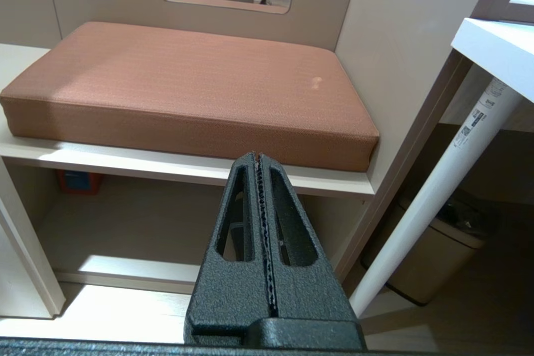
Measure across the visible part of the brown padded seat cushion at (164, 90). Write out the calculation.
Actual size ≈ 66.3 cm
Endpoints: (19, 75), (367, 111)
Size in the image = sqrt((367 - 19)^2 + (111 - 75)^2) = 350 px
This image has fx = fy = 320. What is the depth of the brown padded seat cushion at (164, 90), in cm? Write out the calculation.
Depth = focal length * actual size / size in the image = 320 * 66.3 / 350 = 60.6 cm
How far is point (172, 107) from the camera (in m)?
0.565
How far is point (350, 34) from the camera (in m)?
0.783
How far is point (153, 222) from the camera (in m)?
0.926
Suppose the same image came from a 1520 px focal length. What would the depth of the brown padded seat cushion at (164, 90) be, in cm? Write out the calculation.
Depth = focal length * actual size / size in the image = 1520 * 66.3 / 350 = 287.9 cm
